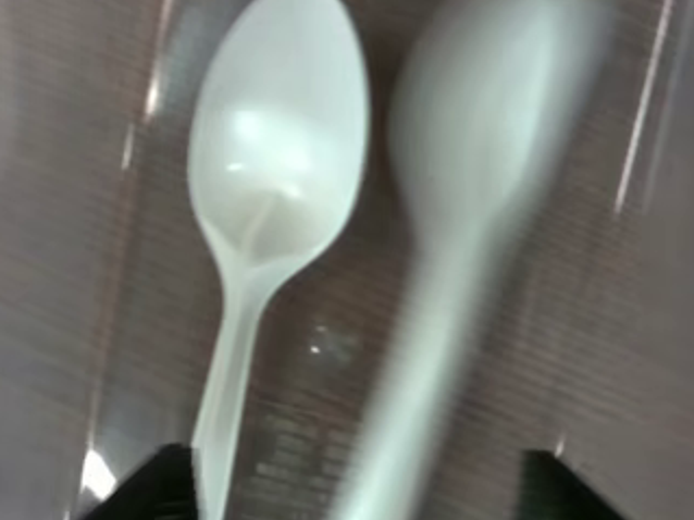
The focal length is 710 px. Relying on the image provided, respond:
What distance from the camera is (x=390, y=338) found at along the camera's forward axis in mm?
167

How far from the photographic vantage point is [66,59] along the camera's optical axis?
16.5cm

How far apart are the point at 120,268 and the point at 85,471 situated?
5.2cm

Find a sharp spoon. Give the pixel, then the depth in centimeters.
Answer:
(281, 116), 12.8 centimeters

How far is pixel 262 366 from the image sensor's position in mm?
171

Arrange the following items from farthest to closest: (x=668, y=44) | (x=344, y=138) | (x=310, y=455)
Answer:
(x=310, y=455) → (x=668, y=44) → (x=344, y=138)

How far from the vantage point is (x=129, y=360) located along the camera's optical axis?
0.571ft

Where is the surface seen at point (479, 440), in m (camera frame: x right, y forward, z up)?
(0.031, 0.169, -0.043)

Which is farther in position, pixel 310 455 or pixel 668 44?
pixel 310 455

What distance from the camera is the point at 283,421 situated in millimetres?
173

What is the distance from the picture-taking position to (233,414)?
0.173 metres

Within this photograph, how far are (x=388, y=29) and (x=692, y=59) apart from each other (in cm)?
6.8

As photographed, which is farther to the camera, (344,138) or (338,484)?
(338,484)

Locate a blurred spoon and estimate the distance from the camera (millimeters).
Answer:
(434, 299), 165 millimeters

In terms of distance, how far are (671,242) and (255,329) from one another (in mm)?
98

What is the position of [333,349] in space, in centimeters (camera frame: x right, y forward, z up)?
(-0.3, 16.9, -2.1)

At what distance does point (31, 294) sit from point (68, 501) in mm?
53

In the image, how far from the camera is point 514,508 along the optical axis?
0.559 feet

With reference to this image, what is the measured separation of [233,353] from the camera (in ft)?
0.560
